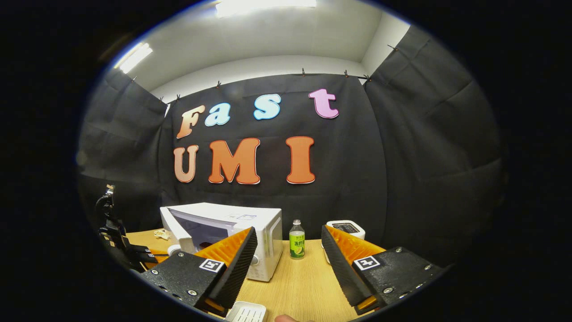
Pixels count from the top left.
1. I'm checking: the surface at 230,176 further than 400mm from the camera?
yep
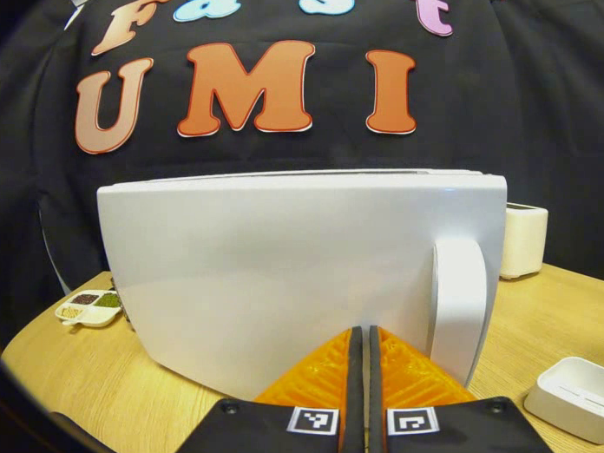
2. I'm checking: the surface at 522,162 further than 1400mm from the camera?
nope
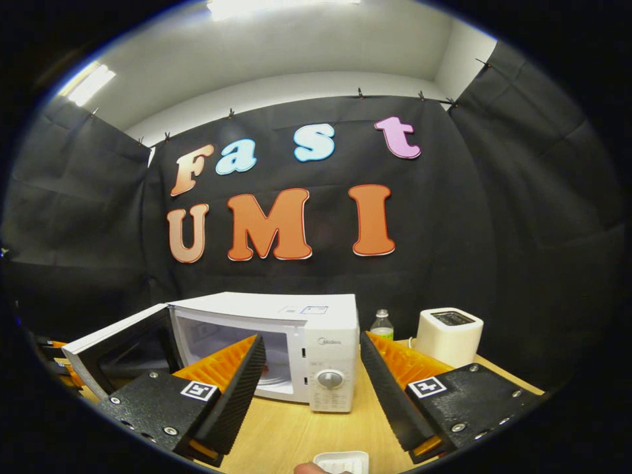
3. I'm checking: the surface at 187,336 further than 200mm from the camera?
yep
